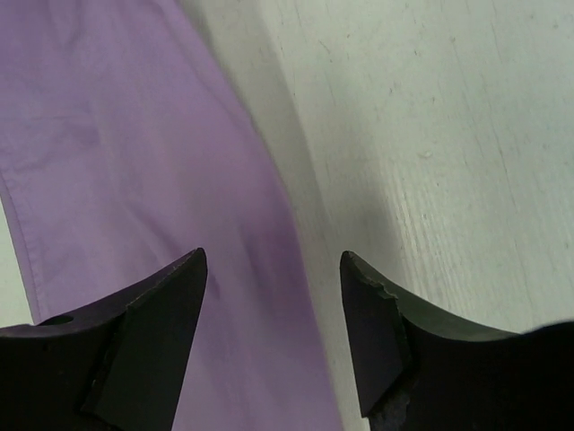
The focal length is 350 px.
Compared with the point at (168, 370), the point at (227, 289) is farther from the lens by 12.3 cm.
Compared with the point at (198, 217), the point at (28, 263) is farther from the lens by 3.8 cm.
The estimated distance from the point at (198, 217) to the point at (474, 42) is 19.8 cm.
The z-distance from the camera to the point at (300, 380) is 22.3 cm.
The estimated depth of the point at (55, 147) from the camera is 25.0 cm.
